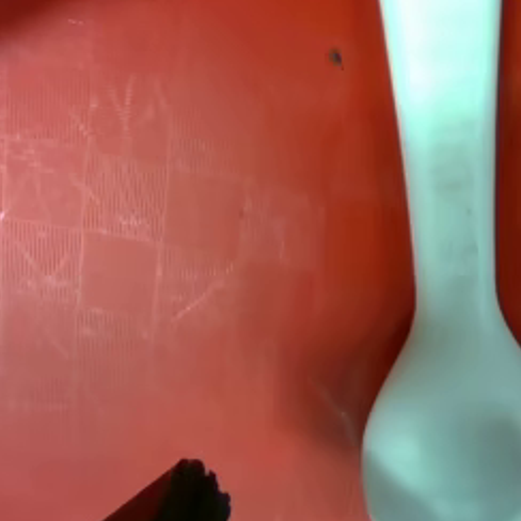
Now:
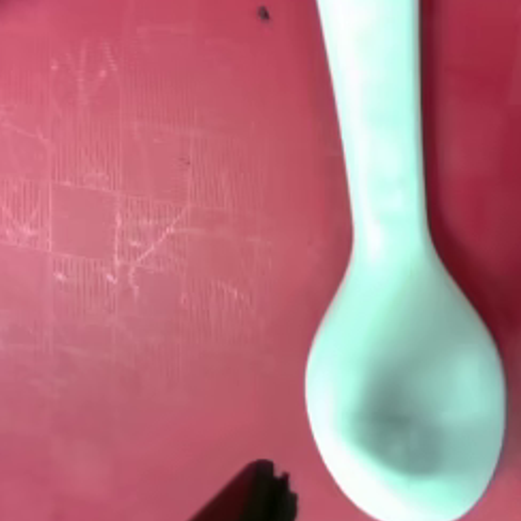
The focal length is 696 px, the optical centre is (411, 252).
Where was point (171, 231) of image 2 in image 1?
[218, 286]
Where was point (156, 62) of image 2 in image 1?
[212, 105]
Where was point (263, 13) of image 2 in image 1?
[334, 56]
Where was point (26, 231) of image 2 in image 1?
[52, 282]
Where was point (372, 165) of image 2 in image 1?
[448, 223]
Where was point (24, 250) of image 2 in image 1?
[47, 303]
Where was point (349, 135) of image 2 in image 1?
[425, 191]
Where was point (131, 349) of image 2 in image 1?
[163, 410]
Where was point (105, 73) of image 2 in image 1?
[153, 114]
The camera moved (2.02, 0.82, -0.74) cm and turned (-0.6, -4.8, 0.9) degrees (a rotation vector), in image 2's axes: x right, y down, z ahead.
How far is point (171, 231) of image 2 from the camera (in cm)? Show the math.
Same point in image 1: (218, 286)
Lens distortion: small
With the camera's turn undone = (218, 286) rotated by (0.6, 4.8, -0.9) degrees = (280, 281)
Parallax in x = 280 - 171 = 109 px
Pixels from centre = 280 - 411 = -131 px
Depth = (focal length * move right - pixels from centre * move ahead) / parallax = (696 * 2.02 - (-131) * (-0.74)) / 109 = (1405.92 - 96.94) / 109 = 1308.98 / 109 = 12.0 cm
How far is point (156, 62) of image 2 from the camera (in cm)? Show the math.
Same point in image 1: (212, 105)
Lens distortion: small
With the camera's turn undone = (212, 105) rotated by (0.6, 4.8, -0.9) degrees = (271, 103)
Parallax in x = 271 - 156 = 115 px
Pixels from centre = 271 - 411 = -140 px
Depth = (focal length * move right - pixels from centre * move ahead) / parallax = (696 * 2.02 - (-140) * (-0.74)) / 115 = (1405.92 - 103.6) / 115 = 1302.32 / 115 = 11.3 cm
